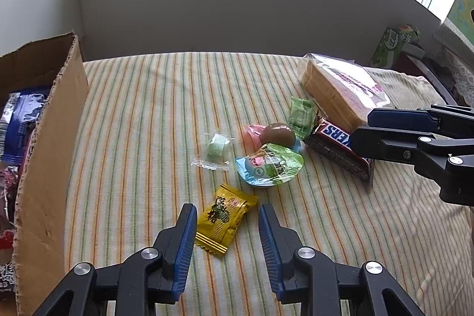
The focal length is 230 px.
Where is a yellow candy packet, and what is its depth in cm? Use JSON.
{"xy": [225, 223], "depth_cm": 13.5}
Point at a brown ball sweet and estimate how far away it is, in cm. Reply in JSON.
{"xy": [278, 134], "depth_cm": 17.7}
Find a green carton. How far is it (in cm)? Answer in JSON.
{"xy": [395, 45], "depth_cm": 65.7}
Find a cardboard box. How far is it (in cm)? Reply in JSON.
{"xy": [46, 157], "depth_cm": 10.1}
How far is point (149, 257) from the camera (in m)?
0.076
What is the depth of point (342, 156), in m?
0.177
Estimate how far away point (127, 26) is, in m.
0.555
